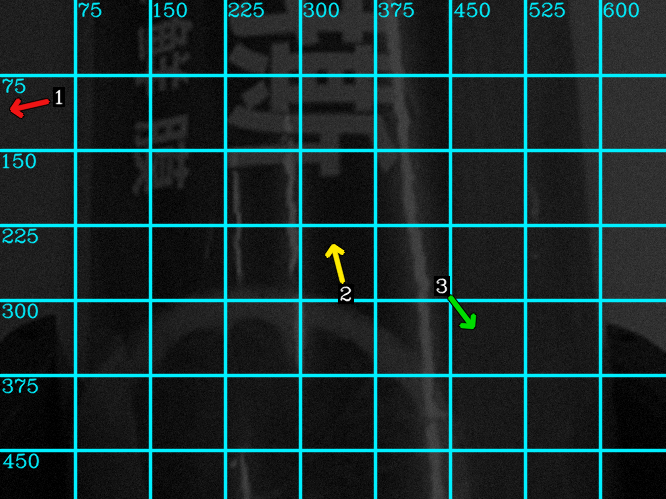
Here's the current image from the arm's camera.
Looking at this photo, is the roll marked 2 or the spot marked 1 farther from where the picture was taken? spot marked 1
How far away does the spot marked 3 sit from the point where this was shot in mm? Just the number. 67
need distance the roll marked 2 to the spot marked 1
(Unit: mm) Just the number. 150
